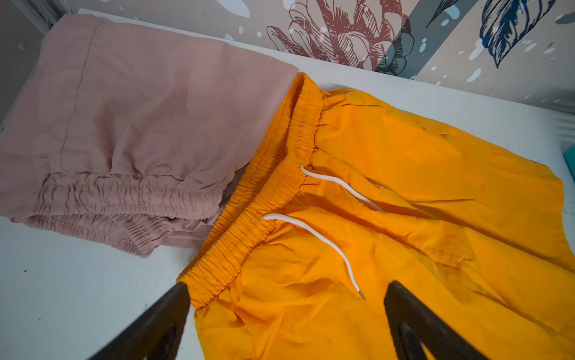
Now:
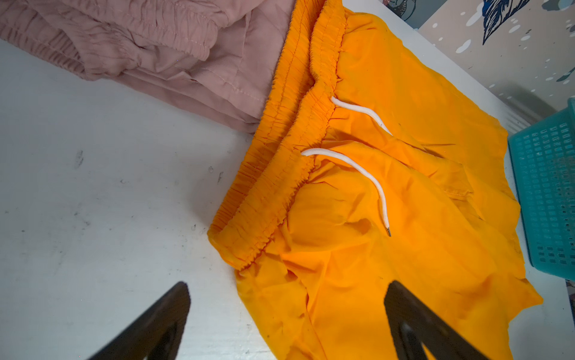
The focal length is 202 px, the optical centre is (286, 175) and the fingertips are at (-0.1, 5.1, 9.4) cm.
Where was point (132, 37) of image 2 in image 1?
[167, 215]
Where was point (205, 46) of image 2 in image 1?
[215, 207]
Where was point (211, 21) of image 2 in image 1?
[215, 193]
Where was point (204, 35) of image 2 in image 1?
[212, 203]
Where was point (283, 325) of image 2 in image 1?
out of view
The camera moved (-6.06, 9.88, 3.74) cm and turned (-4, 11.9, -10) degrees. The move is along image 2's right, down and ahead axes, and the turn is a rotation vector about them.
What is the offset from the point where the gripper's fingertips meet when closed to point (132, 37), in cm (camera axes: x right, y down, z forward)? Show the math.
Same point in image 1: (167, 215)
Lens distortion: small, but non-square pixels can throw off triangulation
Depth ~ 15.7 cm
Right of the camera ~ -11.9 cm
Down from the camera ~ -10.0 cm
Offset = (right, down, depth) - fingertips = (-11.9, -10.0, 15.7) - (-0.1, 5.1, 9.4) = (-11.8, -15.1, 6.3) cm
Would closing now pinch that exact spot? no
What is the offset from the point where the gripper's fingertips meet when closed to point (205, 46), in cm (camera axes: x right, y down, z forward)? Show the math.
Same point in image 1: (215, 207)
Lens distortion: small, but non-square pixels can throw off triangulation
Depth ~ 16.6 cm
Right of the camera ~ -6.6 cm
Down from the camera ~ -9.8 cm
Offset = (right, down, depth) - fingertips = (-6.6, -9.8, 16.6) - (-0.1, 5.1, 9.4) = (-6.5, -14.9, 7.2) cm
Would closing now pinch that exact spot? no
